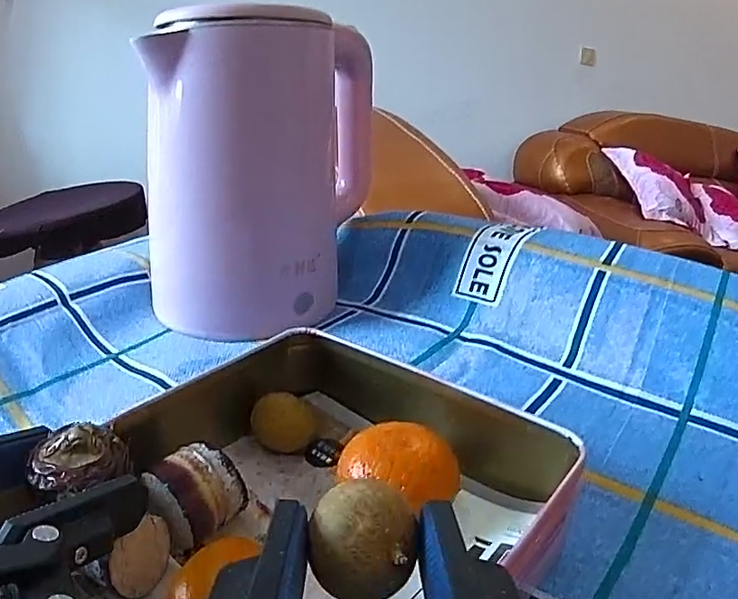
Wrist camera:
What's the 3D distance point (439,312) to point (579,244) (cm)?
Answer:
10.7
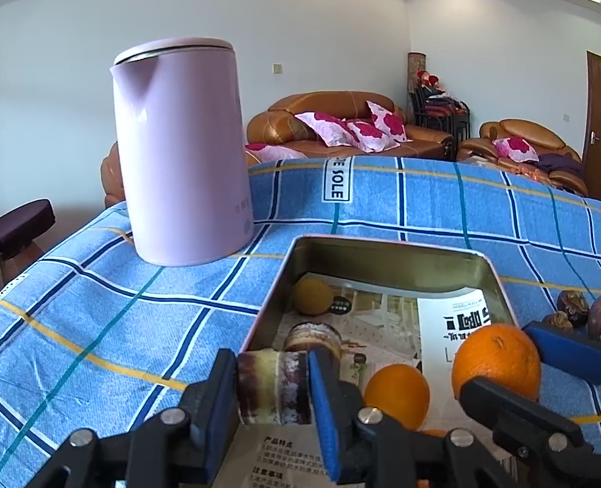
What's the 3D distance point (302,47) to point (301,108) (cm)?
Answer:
73.1
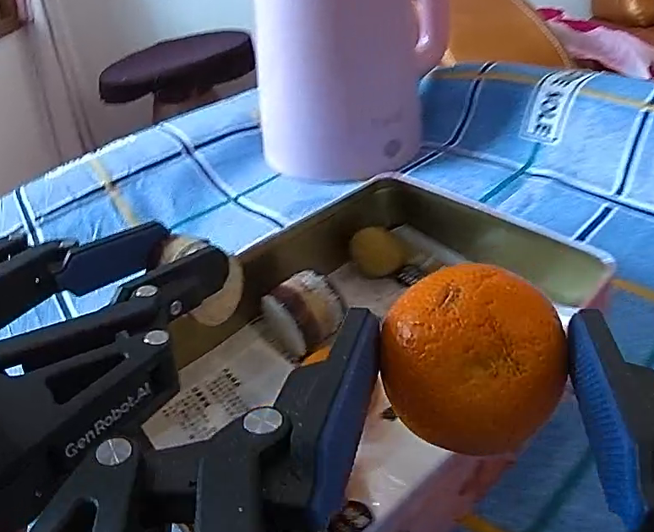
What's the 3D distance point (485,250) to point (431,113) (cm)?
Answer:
22.4
